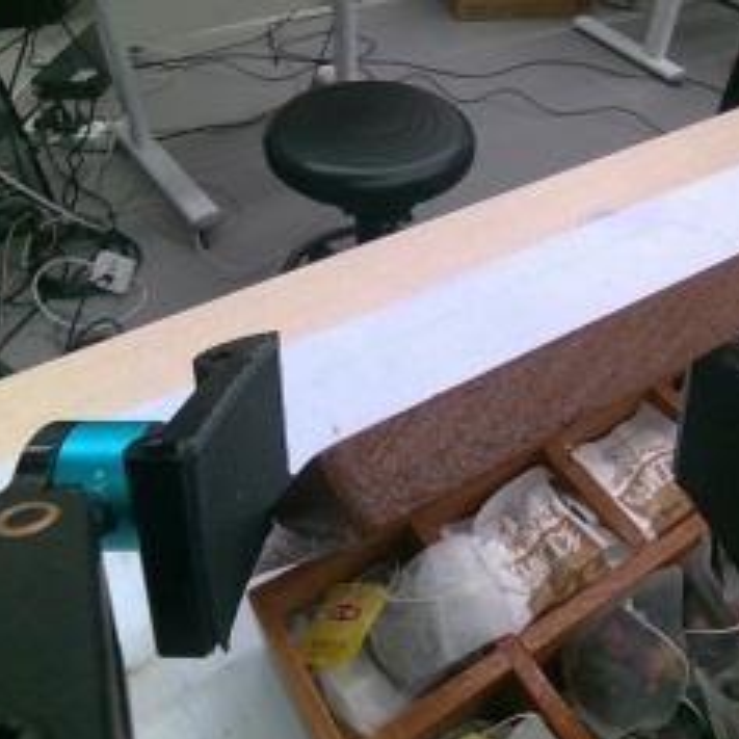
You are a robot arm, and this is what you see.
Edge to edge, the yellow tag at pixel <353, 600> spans 1.8cm.
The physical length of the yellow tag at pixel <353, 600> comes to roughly 2.9cm.
